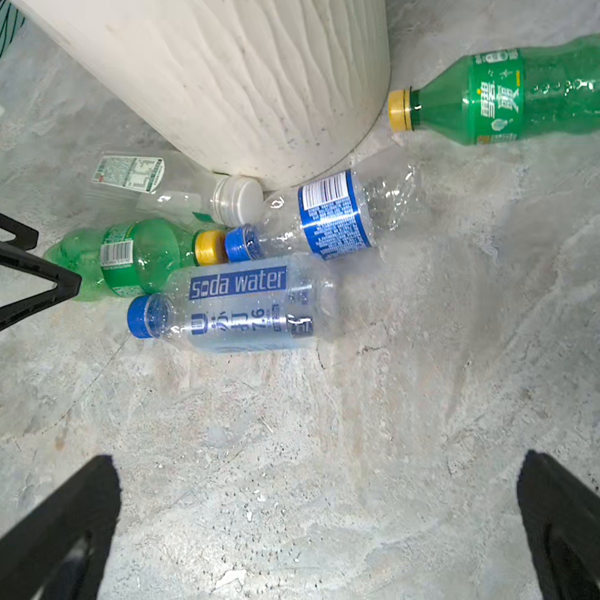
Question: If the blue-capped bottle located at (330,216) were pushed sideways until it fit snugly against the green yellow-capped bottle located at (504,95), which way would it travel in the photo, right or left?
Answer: right

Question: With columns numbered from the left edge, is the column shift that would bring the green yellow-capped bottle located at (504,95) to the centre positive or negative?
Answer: negative

